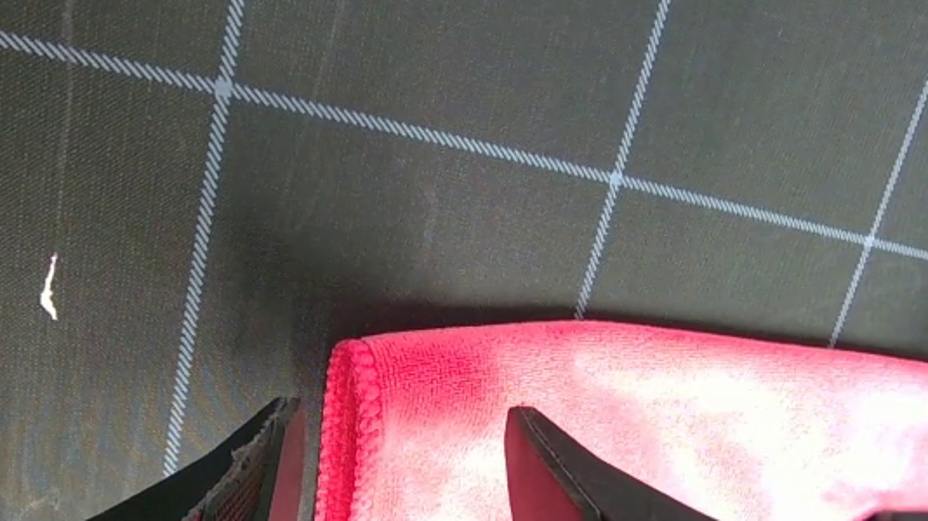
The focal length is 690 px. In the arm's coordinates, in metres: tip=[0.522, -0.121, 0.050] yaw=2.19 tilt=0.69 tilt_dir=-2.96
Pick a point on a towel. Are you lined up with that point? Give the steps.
Towel: at (786, 440)
Spot straight below the gripper: (386, 394)
Error right in the picture ~ 0.140 m
Error up in the picture ~ -0.036 m
Picture right, in the arm's axes = (cos(yaw), sin(yaw)) = (cos(2.19), sin(2.19)) = (-0.580, 0.814)
Picture up, in the arm's axes = (-sin(yaw), cos(yaw)) = (-0.814, -0.580)
Move = error right * picture right + error up * picture up = 0.140 * (-0.580, 0.814) + (-0.036) * (-0.814, -0.580) = (-0.052, 0.135) m
New position = tip + move = (0.522, -0.121) + (-0.052, 0.135) = (0.470, 0.014) m
Length of the move = sqrt((-0.052)**2 + 0.135**2) = 0.145 m
Lined up (within 0.02 m)? 0.145 >= 0.02, so no
